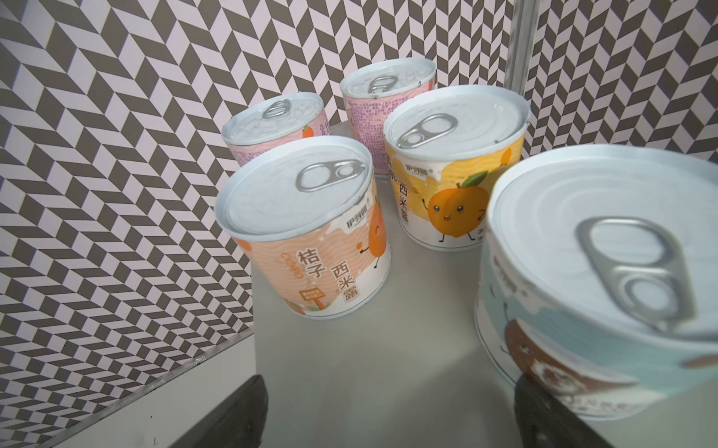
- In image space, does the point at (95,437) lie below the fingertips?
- Yes.
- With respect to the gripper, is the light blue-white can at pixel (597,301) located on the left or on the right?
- Right for the light blue-white can at pixel (597,301).
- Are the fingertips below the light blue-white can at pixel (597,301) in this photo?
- Yes.
